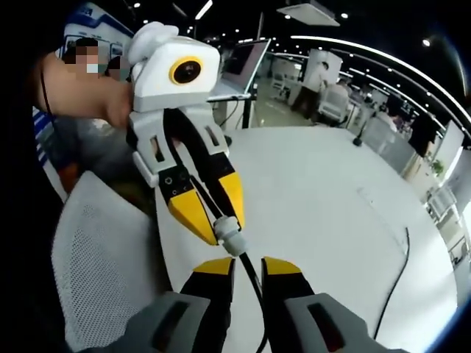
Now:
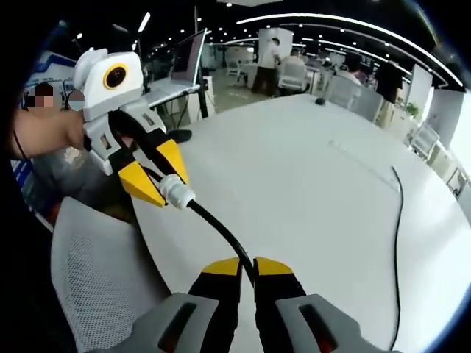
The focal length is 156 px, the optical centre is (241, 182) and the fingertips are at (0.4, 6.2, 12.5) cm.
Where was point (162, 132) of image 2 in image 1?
[225, 158]
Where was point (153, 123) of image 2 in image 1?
[217, 143]
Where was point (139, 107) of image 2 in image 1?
[202, 114]
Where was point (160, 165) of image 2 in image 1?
[218, 199]
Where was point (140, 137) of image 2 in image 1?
[200, 156]
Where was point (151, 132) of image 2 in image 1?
[215, 154]
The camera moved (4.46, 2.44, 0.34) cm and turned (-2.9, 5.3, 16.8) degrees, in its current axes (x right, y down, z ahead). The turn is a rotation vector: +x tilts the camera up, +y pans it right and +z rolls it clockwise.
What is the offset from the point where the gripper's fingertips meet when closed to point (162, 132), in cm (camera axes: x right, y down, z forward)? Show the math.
In image 1: (225, 158)
Lens distortion: too large to triangulate
Depth ≈ 13.7 cm
Right of the camera ≈ -8.0 cm
Down from the camera ≈ -5.0 cm
Offset = (right, down, depth) − fingertips = (-8.0, -5.0, 13.7) − (0.4, 6.2, 12.5) = (-8.4, -11.2, 1.2) cm
Between the fingers? no
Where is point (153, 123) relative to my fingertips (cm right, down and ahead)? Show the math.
In image 1: (217, 143)
Lens distortion: too large to triangulate
Depth ≈ 13.8 cm
Right of the camera ≈ -9.3 cm
Down from the camera ≈ -6.3 cm
Offset = (right, down, depth) − fingertips = (-9.3, -6.3, 13.8) − (0.4, 6.2, 12.5) = (-9.7, -12.5, 1.3) cm
Between the fingers? no
